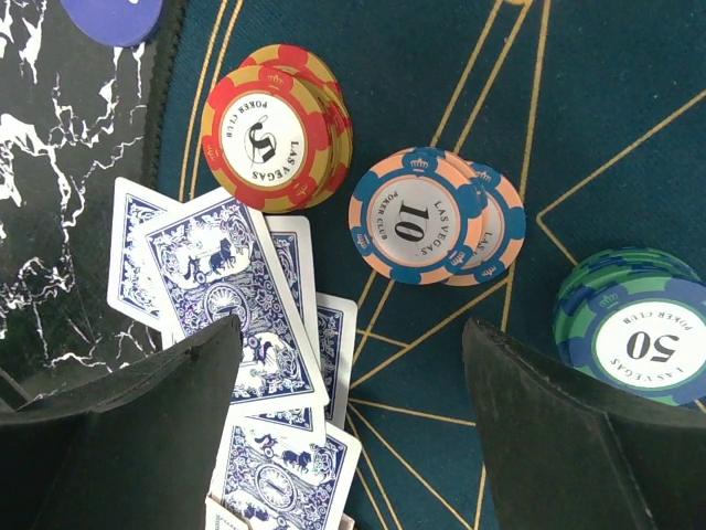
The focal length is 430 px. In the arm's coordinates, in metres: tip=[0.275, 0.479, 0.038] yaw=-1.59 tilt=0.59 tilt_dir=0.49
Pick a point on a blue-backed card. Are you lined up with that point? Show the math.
Blue-backed card: at (214, 265)
Going straight down, the gripper lands at: (359, 312)
Gap right in the image: about -0.059 m
Gap up in the image: about 0.012 m
Image right, in the arm's axes = (cos(yaw), sin(yaw)) = (cos(-1.59), sin(-1.59)) = (-0.019, -1.000)
Image up, in the arm's axes = (-sin(yaw), cos(yaw)) = (1.000, -0.019)
Move = gap right * image right + gap up * image up = -0.059 * (-0.019, -1.000) + 0.012 * (1.000, -0.019) = (0.013, 0.059) m
Target = tip + move = (0.275, 0.479) + (0.013, 0.059) = (0.288, 0.538) m
Distance to move = sqrt(0.013^2 + 0.059^2) = 0.060 m
Lined up (within 0.02 m)? 0.060 >= 0.02, so no
